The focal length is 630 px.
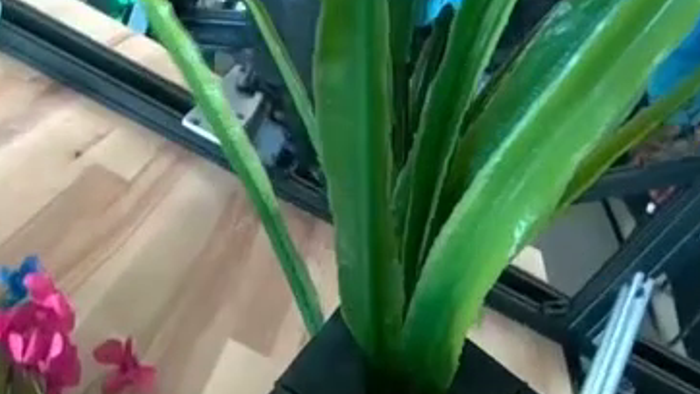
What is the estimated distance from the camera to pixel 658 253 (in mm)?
589

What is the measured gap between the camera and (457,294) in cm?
8.1

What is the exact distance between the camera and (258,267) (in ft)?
1.684

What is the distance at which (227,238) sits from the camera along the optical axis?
0.524 meters

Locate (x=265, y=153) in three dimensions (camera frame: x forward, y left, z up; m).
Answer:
(0.597, 0.080, 0.041)

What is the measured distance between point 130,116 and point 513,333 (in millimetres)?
429

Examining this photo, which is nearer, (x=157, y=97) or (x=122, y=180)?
(x=122, y=180)

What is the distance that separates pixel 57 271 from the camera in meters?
0.410

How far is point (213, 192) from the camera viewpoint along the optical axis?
0.568 metres

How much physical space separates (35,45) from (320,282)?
35.6 centimetres

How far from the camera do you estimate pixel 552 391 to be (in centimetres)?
57.7

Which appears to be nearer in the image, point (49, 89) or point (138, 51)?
point (49, 89)

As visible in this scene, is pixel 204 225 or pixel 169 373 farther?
pixel 204 225

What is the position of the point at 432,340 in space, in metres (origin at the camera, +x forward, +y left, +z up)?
(0.082, -0.011, -0.019)

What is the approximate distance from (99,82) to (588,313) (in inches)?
20.91

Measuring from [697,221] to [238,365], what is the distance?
42.4cm

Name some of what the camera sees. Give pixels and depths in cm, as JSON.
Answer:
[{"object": "bunched green stems", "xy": [374, 275], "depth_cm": 8.7}]

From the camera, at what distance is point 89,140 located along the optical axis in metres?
0.541
